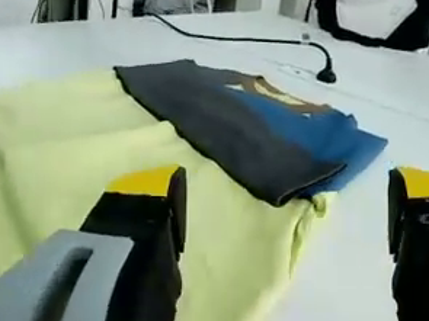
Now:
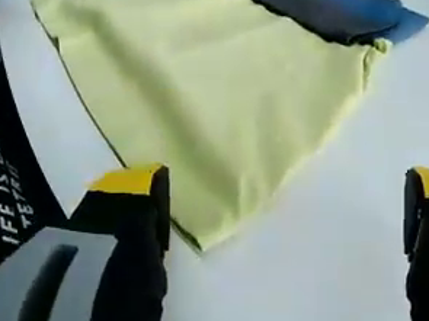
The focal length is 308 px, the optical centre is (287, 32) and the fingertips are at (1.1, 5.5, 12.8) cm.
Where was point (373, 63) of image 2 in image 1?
[306, 232]
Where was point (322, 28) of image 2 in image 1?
[250, 181]
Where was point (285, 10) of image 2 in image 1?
[213, 154]
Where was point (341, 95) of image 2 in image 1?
[254, 293]
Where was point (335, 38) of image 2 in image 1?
[264, 196]
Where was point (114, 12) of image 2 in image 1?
[21, 150]
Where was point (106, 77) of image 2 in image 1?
[4, 246]
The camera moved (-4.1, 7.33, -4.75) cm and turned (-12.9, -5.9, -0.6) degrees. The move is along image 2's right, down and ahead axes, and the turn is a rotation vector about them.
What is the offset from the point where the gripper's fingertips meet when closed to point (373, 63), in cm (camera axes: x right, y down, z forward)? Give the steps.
Same point in image 1: (306, 232)
Lens distortion: too large to triangulate
Depth: about 25.6 cm
Right of the camera: about 7.3 cm
Down from the camera: about 2.6 cm
From the fingertips = (right, down, depth) - fingertips = (7.3, 2.6, 25.6) - (1.1, 5.5, 12.8) = (6.2, -2.9, 12.8) cm
Between the fingers? no
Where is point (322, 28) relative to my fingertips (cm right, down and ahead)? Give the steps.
Same point in image 1: (250, 181)
Lens distortion: too large to triangulate
Depth: about 30.9 cm
Right of the camera = (x - centre x) * depth / focal length = (322 - 287) * 30.9 / 308 = 3.5 cm
Down from the camera = (y - centre y) * depth / focal length = (28 - 32) * 30.9 / 308 = -0.4 cm
From the fingertips = (right, down, depth) - fingertips = (3.5, -0.4, 30.9) - (1.1, 5.5, 12.8) = (2.4, -5.9, 18.1) cm
Between the fingers? no
